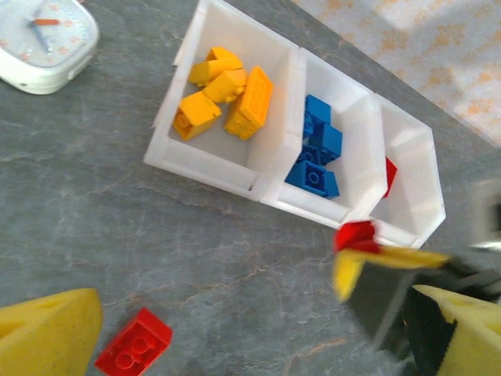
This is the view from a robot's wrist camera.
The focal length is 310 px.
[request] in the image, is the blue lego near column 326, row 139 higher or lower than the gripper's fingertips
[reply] In the image, the blue lego near column 326, row 139 appears higher than the gripper's fingertips.
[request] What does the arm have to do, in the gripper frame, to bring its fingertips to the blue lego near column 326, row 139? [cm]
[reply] In the end effector's own frame, reaching the blue lego near column 326, row 139 takes a move of 9 cm to the right, 4 cm down and 31 cm forward.
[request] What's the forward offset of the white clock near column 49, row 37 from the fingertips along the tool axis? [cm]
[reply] Roughly 22 cm ahead of the tips.
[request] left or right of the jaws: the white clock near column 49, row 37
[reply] left
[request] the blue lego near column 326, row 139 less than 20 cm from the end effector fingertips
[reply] No.
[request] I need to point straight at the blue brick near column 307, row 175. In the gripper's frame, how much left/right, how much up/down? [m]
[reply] Move the gripper 0.06 m to the right and 0.07 m down.
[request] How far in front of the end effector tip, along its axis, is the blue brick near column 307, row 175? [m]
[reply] Approx. 0.25 m.
